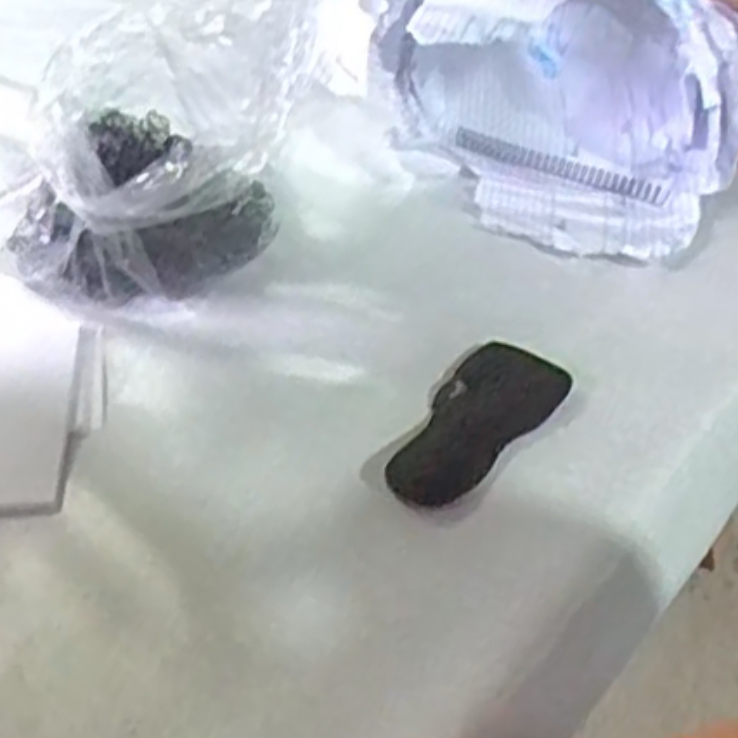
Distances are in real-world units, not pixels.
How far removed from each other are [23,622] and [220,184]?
9.56 inches

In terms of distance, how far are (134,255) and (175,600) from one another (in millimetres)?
205

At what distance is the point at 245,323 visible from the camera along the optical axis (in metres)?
0.595

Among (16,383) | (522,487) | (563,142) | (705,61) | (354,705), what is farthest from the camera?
(563,142)

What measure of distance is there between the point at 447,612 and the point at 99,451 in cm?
21.0

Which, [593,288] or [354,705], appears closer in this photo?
[354,705]

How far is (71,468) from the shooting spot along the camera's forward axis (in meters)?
0.531

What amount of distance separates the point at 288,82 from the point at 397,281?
14.3cm

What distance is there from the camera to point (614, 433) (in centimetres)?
52.8

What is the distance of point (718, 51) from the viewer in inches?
24.59

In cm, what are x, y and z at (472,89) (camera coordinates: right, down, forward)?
(7.1, -19.1, 69.8)

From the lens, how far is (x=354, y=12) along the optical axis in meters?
0.666

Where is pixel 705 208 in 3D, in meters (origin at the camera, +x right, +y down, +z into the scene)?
(0.222, -0.105, 0.667)

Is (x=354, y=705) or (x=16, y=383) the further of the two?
(x=16, y=383)

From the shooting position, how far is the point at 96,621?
0.458 meters

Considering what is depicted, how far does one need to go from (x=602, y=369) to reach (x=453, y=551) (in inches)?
5.82

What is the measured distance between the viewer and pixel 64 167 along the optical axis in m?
0.525

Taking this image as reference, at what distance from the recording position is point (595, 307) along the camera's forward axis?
0.590 m

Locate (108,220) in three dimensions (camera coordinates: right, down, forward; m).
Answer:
(-0.140, -0.080, 0.549)

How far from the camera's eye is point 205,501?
0.509 metres

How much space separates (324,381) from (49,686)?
222 millimetres

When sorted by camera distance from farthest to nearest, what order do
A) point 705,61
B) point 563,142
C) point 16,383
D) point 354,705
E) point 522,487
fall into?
point 563,142
point 705,61
point 16,383
point 522,487
point 354,705

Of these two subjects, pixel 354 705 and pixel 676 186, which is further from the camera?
pixel 676 186
